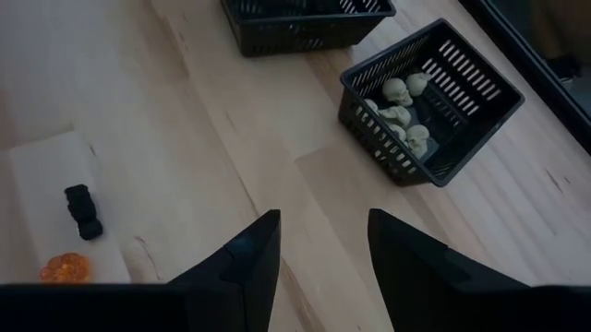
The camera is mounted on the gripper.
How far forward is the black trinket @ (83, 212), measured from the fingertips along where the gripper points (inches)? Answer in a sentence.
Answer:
Counting only the direction the gripper points, the black trinket @ (83, 212) is ahead of the jaw tips by 2.8 inches.
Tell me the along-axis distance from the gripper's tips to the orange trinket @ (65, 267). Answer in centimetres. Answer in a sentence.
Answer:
The forward distance from the fingertips along the gripper's pointing direction to the orange trinket @ (65, 267) is 4.9 centimetres.
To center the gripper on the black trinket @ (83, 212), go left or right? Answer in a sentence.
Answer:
To grasp the black trinket @ (83, 212), the jaws have to slide left.
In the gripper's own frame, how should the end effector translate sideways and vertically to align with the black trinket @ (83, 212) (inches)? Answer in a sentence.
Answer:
The alignment correction needed for the black trinket @ (83, 212) in the gripper's frame is 5.8 inches left and 1.5 inches down.
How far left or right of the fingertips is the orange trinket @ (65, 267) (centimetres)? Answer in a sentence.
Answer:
Measured left/right from the fingertips, the orange trinket @ (65, 267) sits 15.0 centimetres left.
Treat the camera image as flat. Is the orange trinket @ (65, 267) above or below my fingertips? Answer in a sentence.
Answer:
The orange trinket @ (65, 267) appears below the fingertips in the camera image.
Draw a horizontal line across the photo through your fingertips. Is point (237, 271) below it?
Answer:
Yes.
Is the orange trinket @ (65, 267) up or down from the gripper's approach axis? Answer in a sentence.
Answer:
In the gripper frame, the vertical direction toward the orange trinket @ (65, 267) is down.
